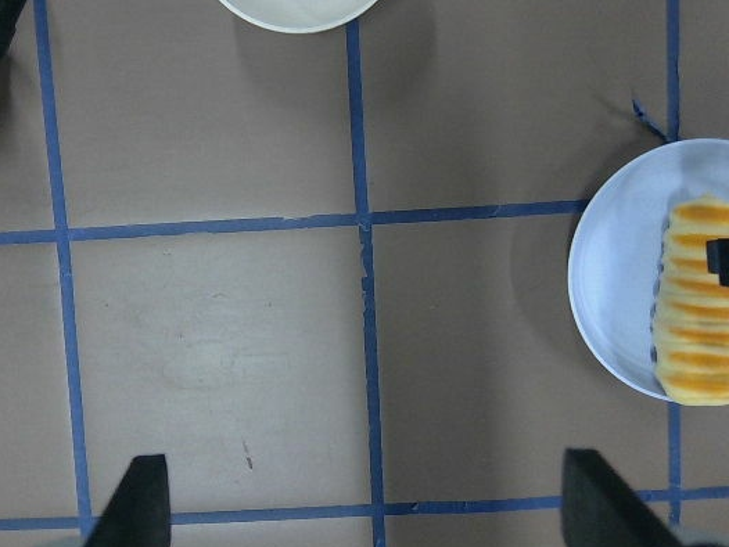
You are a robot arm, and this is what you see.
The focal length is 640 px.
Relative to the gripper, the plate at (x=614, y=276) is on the right.
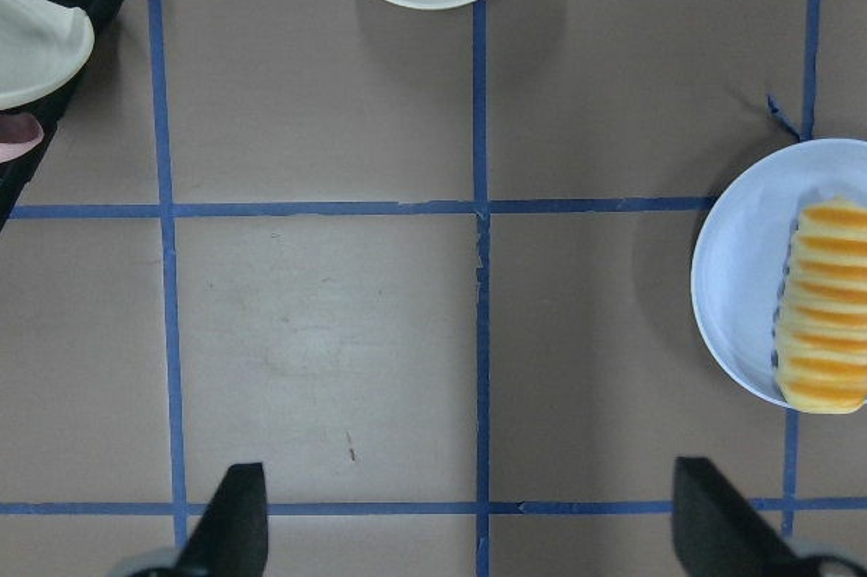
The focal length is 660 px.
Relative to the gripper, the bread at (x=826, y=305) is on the right.
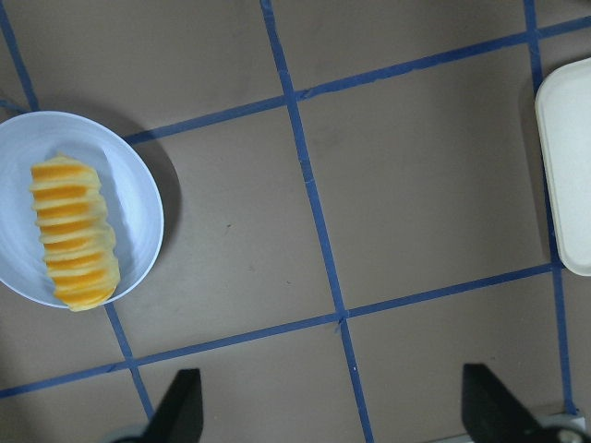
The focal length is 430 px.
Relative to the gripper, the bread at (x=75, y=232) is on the left.
